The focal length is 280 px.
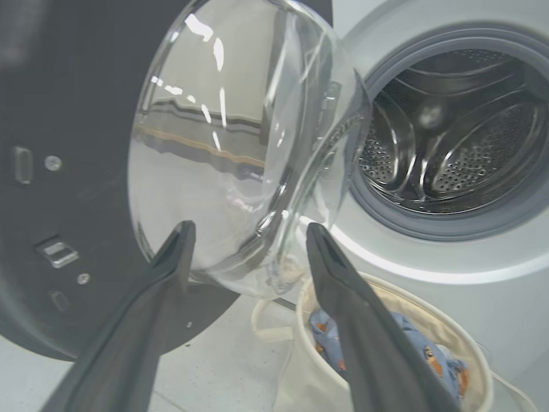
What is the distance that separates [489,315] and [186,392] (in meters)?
0.557

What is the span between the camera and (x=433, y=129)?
2.422 ft

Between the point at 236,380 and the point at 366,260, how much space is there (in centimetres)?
33.8

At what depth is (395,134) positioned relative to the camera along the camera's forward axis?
779 millimetres

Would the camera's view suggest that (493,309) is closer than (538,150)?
No

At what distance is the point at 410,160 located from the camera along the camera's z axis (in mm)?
780

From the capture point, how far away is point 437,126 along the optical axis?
73.0cm

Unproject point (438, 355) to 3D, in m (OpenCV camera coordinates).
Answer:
(0.260, 0.237, 0.452)

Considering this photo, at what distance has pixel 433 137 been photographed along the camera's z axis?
29.35 inches

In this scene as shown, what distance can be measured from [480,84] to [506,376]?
24.36 inches

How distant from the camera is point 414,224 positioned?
0.522 metres

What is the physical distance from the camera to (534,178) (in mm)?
421

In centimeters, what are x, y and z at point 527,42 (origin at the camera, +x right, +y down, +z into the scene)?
(32.7, -21.2, 35.4)

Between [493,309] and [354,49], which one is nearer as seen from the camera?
[354,49]

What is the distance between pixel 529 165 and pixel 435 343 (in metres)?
0.332

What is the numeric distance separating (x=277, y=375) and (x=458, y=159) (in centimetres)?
68.1

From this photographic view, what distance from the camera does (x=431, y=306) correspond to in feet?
1.697

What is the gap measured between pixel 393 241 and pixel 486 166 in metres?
0.390

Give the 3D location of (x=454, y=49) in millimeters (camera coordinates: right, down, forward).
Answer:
(246, -213, 380)

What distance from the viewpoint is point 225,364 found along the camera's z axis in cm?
55.2
